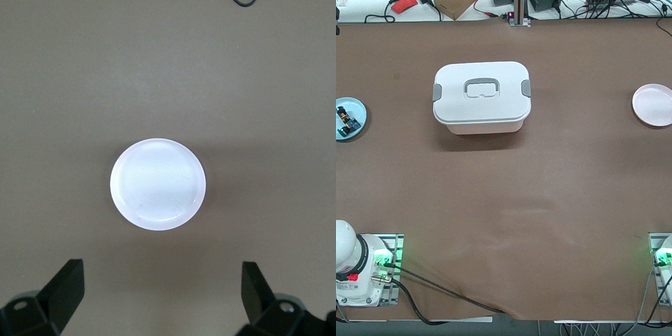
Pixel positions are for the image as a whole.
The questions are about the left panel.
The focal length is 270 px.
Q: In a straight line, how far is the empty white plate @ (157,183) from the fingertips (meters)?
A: ~0.38 m.
